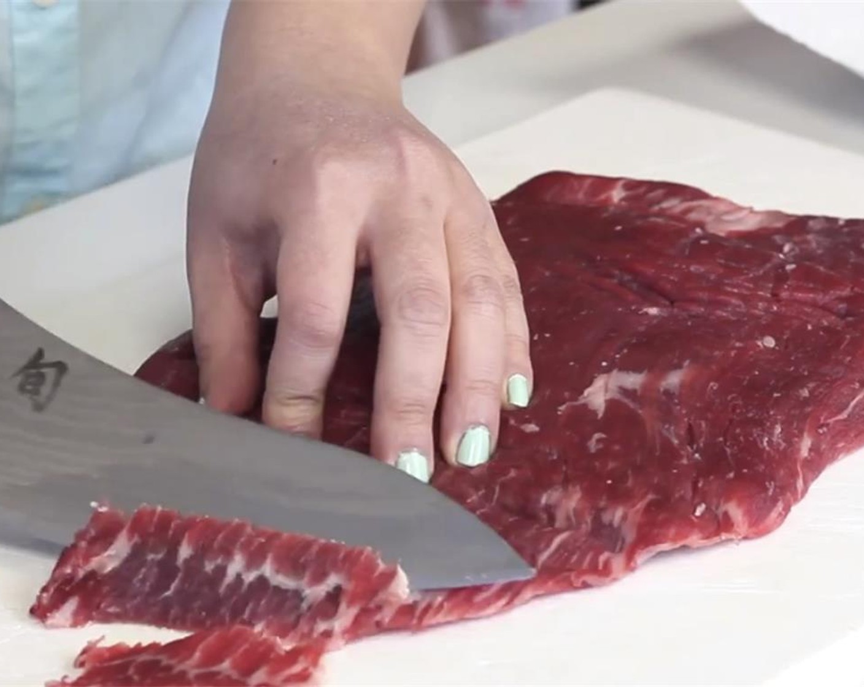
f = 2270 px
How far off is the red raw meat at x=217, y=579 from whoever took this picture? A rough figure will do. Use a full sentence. The camera sees the red raw meat at x=217, y=579 at a depth of 60 cm.
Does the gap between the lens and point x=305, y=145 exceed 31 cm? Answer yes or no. yes
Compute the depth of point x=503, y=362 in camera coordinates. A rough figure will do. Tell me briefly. The distance between the lens and point x=503, y=362 is 64 cm.
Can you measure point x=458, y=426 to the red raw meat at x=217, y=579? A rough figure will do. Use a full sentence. From point x=458, y=426 to the red raw meat at x=217, y=579 it is 8 cm.
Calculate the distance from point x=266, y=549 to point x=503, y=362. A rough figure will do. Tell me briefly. Point x=266, y=549 and point x=503, y=362 are 9 cm apart.
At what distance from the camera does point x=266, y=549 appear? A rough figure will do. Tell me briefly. From the lens, point x=266, y=549 is about 60 cm away.
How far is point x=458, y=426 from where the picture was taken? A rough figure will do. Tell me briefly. The camera depth at point x=458, y=426 is 63 cm.
